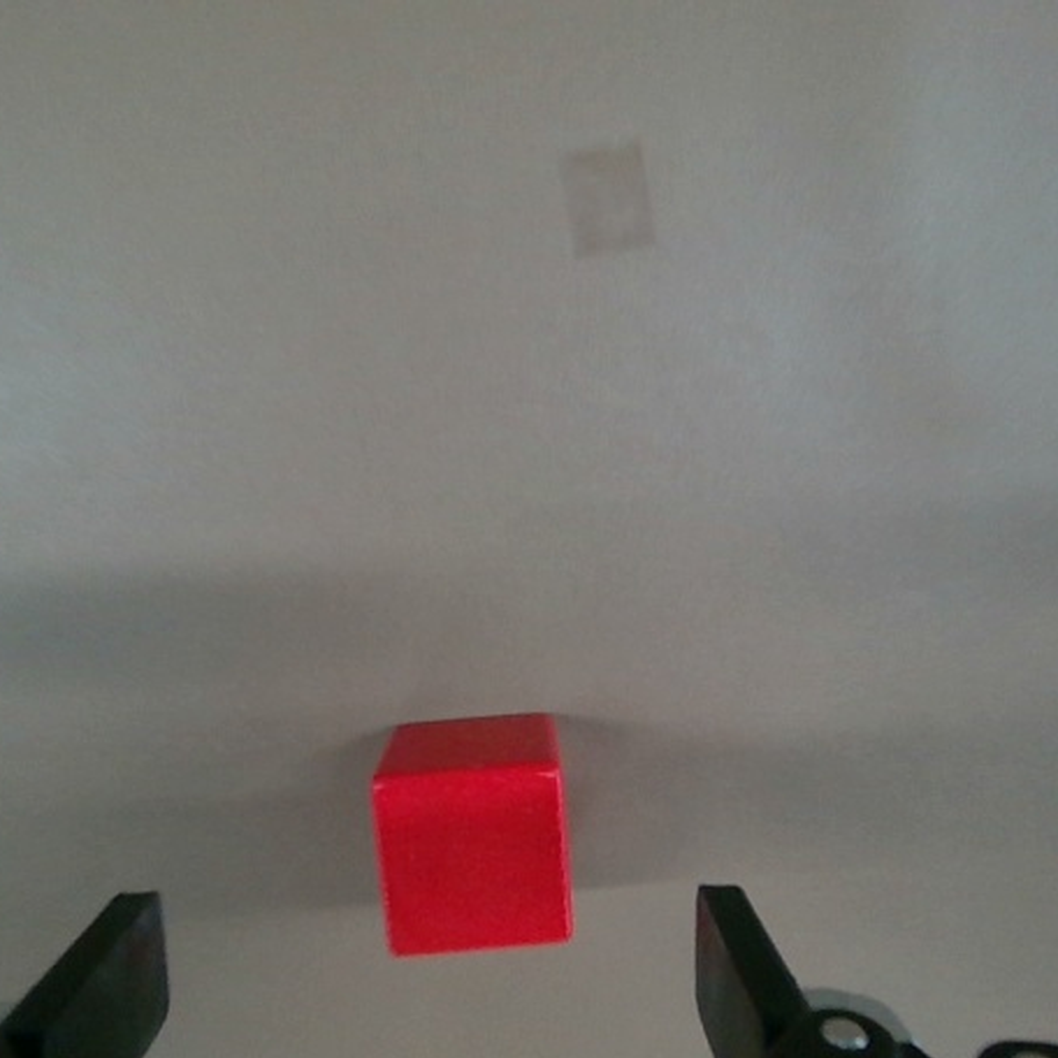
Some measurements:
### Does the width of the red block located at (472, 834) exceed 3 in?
No

